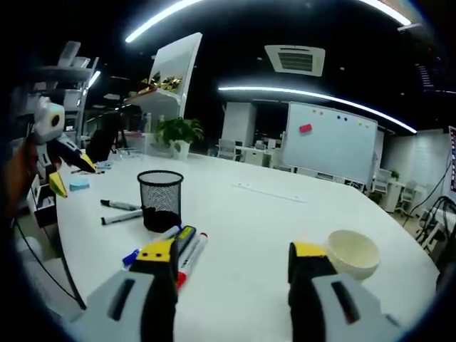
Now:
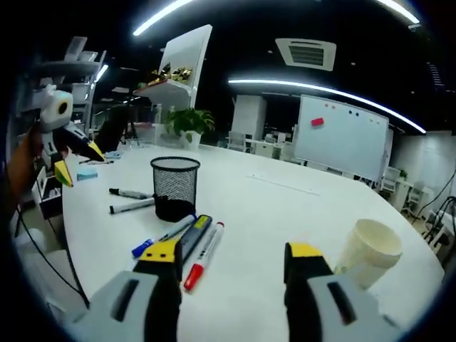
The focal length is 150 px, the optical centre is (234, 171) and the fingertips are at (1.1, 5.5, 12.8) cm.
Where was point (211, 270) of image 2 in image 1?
[194, 278]
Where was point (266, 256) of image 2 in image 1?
[248, 264]
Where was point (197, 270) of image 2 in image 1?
[181, 277]
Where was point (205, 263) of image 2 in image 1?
[188, 272]
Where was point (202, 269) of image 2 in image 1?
[185, 277]
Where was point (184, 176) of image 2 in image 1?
[169, 189]
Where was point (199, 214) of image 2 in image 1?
[184, 224]
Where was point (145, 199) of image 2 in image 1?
[134, 211]
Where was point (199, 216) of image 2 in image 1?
[184, 227]
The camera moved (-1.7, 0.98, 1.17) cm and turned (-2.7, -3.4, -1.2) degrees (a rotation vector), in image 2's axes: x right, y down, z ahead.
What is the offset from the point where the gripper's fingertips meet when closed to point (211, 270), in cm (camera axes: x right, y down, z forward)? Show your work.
Match in image 1: (194, 278)
Lens distortion: too large to triangulate
Depth ≈ 15.2 cm
Right of the camera ≈ -2.8 cm
Down from the camera ≈ 12.1 cm
From the fingertips = (right, down, depth) - fingertips = (-2.8, 12.1, 15.2) - (1.1, 5.5, 12.8) = (-3.9, 6.6, 2.4) cm
Between the fingers? no
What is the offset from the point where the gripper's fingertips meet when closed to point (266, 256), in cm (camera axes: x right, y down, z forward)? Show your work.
Match in image 1: (248, 264)
Lens distortion: too large to triangulate
Depth ≈ 18.6 cm
Right of the camera ≈ 4.5 cm
Down from the camera ≈ 12.2 cm
From the fingertips = (right, down, depth) - fingertips = (4.5, 12.2, 18.6) - (1.1, 5.5, 12.8) = (3.4, 6.7, 5.8) cm
Between the fingers? no
